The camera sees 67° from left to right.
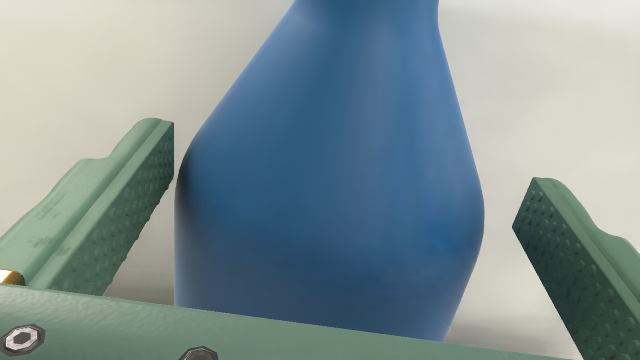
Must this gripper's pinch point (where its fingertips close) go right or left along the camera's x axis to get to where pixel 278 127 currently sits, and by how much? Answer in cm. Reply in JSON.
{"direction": "left", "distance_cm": 2.0}

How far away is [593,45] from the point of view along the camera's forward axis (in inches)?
8.76

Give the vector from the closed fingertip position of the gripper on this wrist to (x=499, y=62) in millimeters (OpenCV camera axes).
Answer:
(75, -54, 75)

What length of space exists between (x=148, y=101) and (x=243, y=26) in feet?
0.207

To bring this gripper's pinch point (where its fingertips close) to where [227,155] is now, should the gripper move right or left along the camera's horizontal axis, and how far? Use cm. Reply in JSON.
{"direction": "left", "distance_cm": 3.4}

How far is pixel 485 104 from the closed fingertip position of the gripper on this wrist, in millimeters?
118

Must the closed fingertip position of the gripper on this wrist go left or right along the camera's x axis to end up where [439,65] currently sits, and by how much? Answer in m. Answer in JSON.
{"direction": "right", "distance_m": 0.021}

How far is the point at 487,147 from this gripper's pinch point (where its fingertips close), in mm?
125

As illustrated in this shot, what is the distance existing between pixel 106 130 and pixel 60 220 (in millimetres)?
171

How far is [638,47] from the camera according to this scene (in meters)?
0.222

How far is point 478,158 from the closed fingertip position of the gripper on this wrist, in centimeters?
12.5

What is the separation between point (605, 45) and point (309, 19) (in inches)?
6.74

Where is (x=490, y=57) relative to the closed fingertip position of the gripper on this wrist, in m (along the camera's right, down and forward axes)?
(0.070, -0.057, 0.074)

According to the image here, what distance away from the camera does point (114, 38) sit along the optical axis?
22.8cm

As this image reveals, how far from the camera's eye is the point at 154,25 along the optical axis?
22.4cm

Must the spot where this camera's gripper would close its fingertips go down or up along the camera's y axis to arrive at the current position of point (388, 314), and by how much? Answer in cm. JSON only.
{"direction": "down", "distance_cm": 3.5}

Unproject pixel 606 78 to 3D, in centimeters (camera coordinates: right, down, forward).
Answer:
(13.7, -4.8, 23.0)

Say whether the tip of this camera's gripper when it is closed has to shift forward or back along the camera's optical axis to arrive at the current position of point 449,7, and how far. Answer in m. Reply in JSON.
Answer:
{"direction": "forward", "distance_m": 0.064}

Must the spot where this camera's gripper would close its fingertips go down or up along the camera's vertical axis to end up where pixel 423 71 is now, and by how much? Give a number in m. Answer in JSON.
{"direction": "up", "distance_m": 0.026}

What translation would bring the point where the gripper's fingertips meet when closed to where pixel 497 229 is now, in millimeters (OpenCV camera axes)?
(92, 29, 123)
